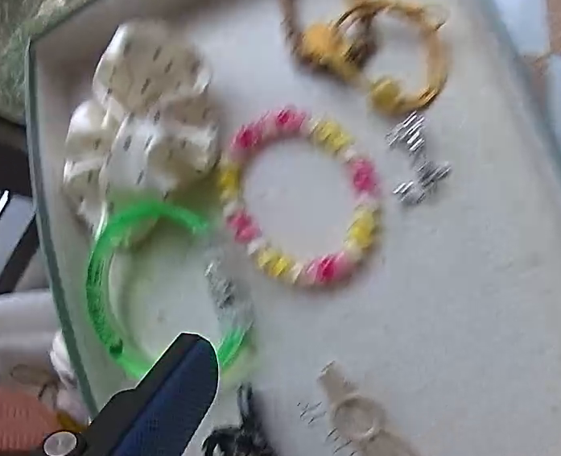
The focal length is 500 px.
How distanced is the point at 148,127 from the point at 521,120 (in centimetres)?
14.9

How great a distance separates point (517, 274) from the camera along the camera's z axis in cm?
17.8

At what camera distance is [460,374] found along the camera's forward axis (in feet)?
0.594

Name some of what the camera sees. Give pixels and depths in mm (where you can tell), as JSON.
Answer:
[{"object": "small silver charm", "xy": [421, 162], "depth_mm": 193}, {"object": "small black clip", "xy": [244, 444], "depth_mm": 187}, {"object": "tray", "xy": [495, 36], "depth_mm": 165}, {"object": "green bangle", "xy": [151, 283]}, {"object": "dotted white scrunchie", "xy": [139, 122], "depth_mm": 193}]

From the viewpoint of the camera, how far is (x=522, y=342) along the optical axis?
0.574 ft

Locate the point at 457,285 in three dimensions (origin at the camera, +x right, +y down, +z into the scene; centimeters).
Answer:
(6.8, 2.3, 18.5)

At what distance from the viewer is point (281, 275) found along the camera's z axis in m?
0.197

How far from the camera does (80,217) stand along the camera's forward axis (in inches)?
9.26

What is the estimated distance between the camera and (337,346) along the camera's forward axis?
19.6cm

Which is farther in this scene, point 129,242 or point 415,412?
point 129,242

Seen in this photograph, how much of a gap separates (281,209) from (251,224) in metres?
0.014

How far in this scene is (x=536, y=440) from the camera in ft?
0.556

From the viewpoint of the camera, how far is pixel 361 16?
19.9cm

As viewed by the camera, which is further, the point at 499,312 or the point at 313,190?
the point at 313,190

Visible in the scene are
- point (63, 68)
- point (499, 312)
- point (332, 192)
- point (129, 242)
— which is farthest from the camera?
point (63, 68)

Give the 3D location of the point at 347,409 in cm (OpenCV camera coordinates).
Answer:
(2.4, 7.4, 19.3)

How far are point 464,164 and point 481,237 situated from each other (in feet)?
0.100

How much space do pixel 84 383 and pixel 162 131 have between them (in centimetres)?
11.1
